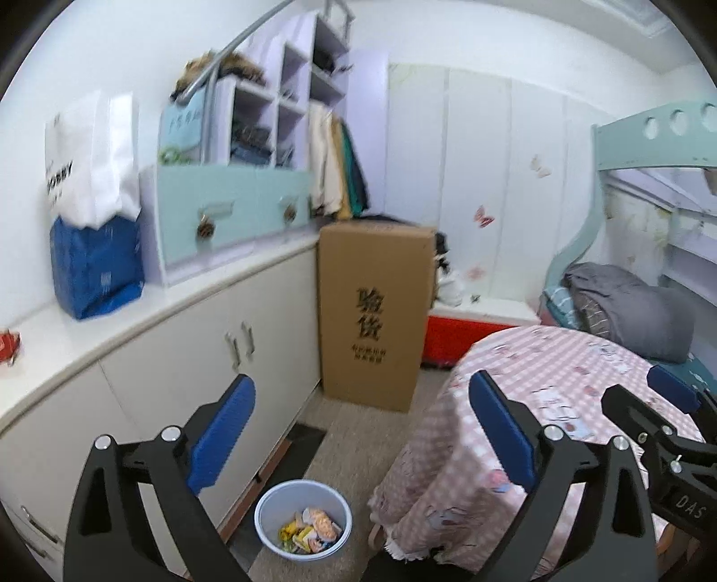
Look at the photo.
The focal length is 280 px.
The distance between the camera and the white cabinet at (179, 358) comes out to 486 mm.
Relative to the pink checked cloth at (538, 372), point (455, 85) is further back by 822 mm.
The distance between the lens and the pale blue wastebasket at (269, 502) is 570 mm.
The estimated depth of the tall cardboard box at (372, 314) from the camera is 1099 mm.
